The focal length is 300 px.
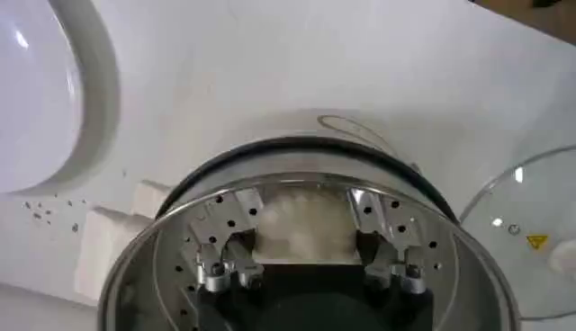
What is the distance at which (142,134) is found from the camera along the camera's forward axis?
1.256 ft

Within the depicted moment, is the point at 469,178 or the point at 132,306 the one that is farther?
the point at 469,178

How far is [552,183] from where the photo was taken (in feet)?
1.330

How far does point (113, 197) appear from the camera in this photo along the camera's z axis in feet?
1.368

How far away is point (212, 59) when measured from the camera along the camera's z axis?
0.349 meters

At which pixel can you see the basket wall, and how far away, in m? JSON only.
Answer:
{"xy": [181, 260], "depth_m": 0.276}

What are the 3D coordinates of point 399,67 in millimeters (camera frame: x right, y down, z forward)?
(128, -124, 354)

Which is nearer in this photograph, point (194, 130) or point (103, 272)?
point (103, 272)

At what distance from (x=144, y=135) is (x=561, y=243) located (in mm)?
606

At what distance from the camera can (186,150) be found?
15.41 inches

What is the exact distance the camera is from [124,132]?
0.382 m

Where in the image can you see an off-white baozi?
(301, 223)

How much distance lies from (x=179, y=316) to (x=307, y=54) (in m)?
0.314

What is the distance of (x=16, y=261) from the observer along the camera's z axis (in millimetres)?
459

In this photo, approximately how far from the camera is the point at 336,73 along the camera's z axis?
357 mm

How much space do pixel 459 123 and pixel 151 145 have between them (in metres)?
0.399

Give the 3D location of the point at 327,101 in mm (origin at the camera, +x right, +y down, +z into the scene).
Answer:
(44, -87, 370)

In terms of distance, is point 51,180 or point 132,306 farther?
point 51,180

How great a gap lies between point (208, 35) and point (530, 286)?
599 mm
